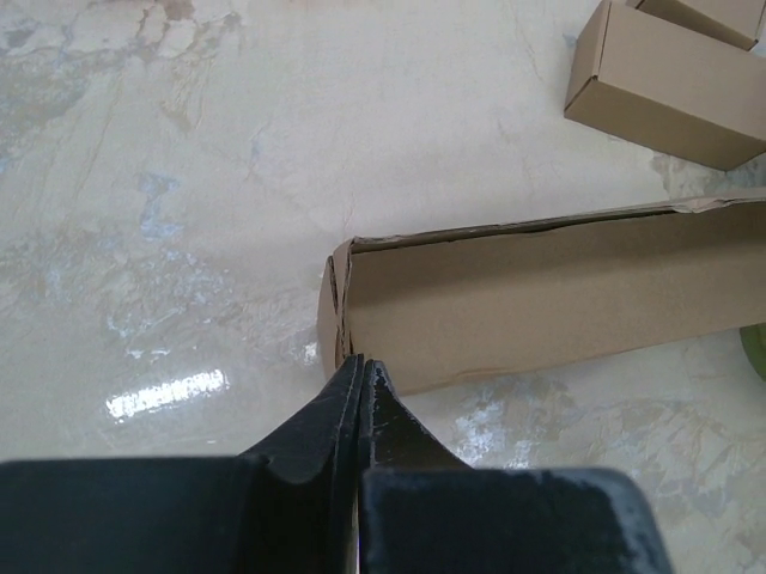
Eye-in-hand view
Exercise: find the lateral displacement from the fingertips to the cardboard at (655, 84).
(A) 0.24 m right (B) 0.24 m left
A
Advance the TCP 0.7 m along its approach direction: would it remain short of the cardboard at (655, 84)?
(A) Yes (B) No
B
